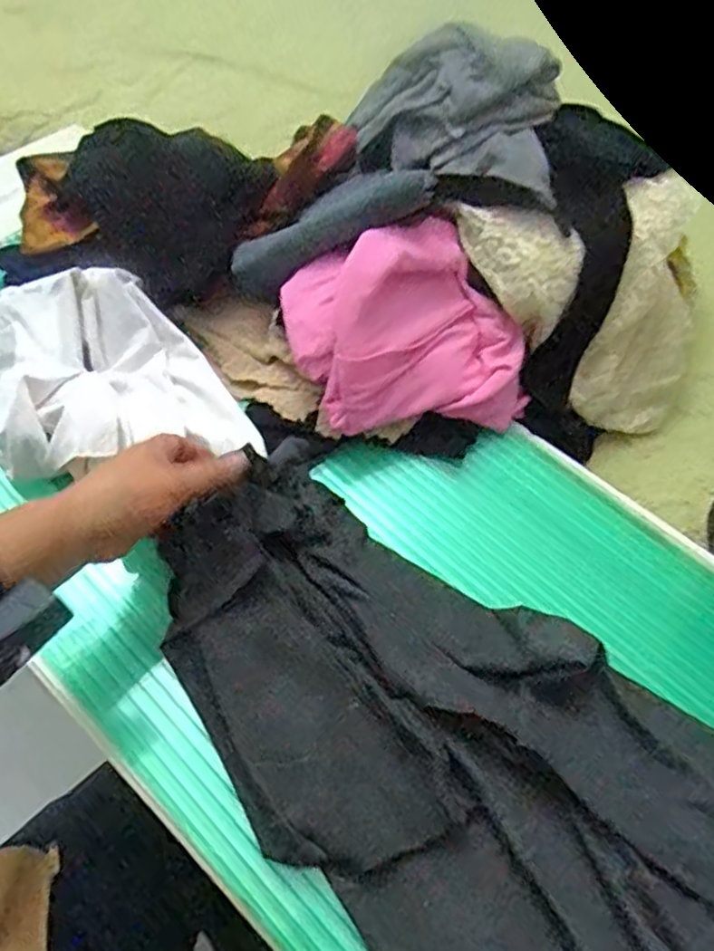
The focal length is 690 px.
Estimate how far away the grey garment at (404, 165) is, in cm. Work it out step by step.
Edges: (230, 266), (549, 165)
Physical span ~ 28.9 cm
Span in the image = sqrt((549 - 230)**2 + (266 - 165)**2) = 335 px
Distance from the camera = focal length * physical span / span in the image = 690 * 28.9 / 335 = 59.5 cm
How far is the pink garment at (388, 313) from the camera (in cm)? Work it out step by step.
Edges: (284, 328), (519, 330)
Physical span ~ 20.0 cm
Span in the image = sqrt((519 - 284)**2 + (330 - 328)**2) = 235 px
Distance from the camera = focal length * physical span / span in the image = 690 * 20.0 / 235 = 58.7 cm
